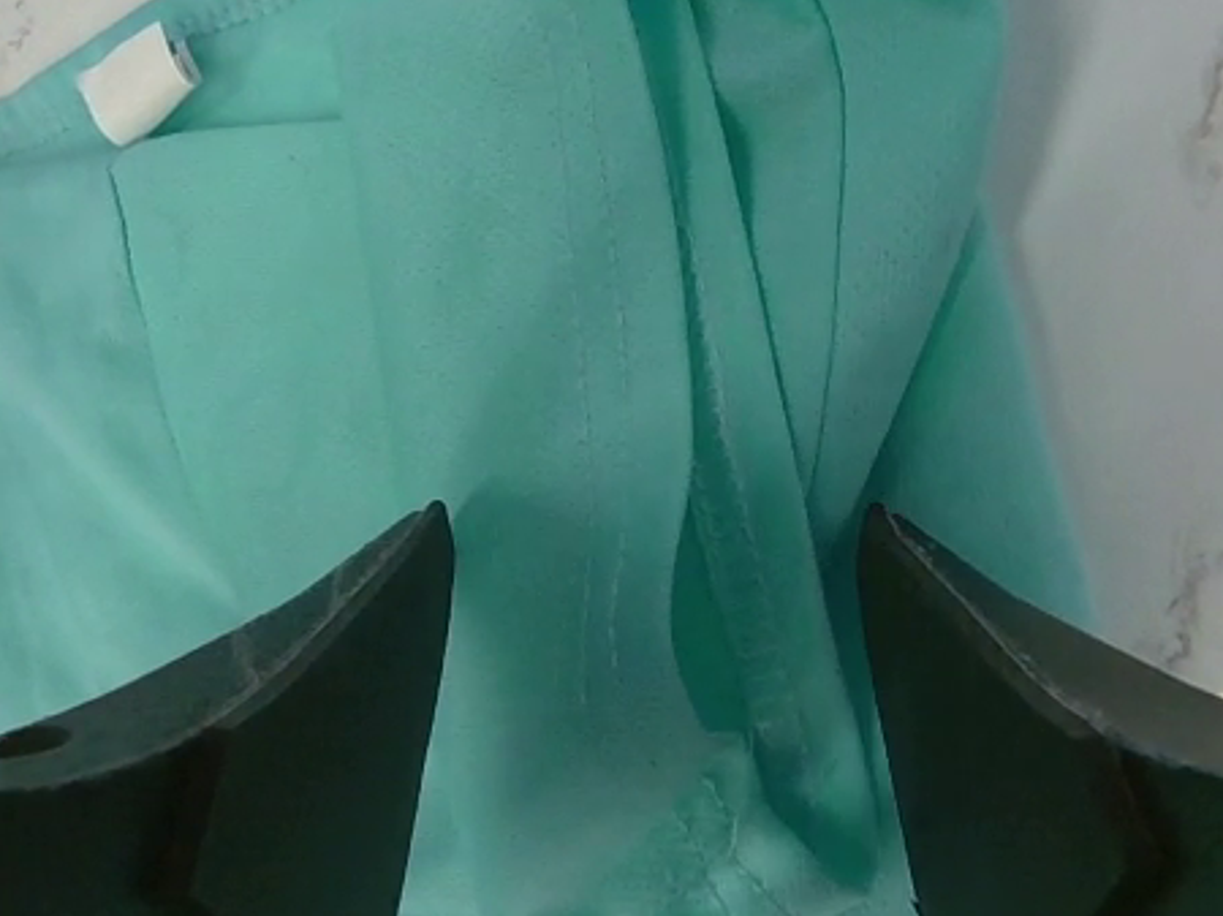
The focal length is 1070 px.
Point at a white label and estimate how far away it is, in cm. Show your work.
Position in the image: (139, 82)
Edges: (113, 49), (165, 118)
Apparent size = √((165 - 113)² + (118 - 49)²) = 86 px
Actual size ≈ 1.6 cm
Distance from the camera = focal length × actual size / apparent size = 1070 × 1.6 / 86 = 19.9 cm
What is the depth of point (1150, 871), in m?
0.061
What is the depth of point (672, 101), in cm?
14.8
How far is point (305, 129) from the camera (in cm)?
19.7
